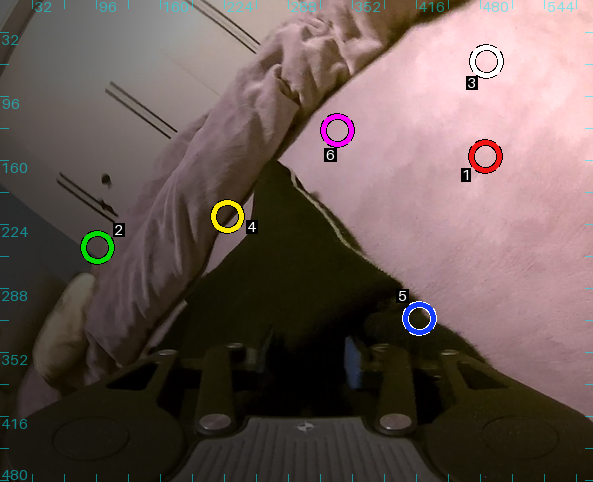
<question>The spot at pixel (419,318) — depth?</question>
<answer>123 millimetres</answer>
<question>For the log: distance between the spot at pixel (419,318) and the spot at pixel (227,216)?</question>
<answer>423 millimetres</answer>
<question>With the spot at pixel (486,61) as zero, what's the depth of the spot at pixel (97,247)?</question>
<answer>1931 millimetres</answer>
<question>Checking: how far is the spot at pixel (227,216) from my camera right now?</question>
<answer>504 millimetres</answer>
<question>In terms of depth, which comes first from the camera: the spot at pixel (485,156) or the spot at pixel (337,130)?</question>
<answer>the spot at pixel (485,156)</answer>
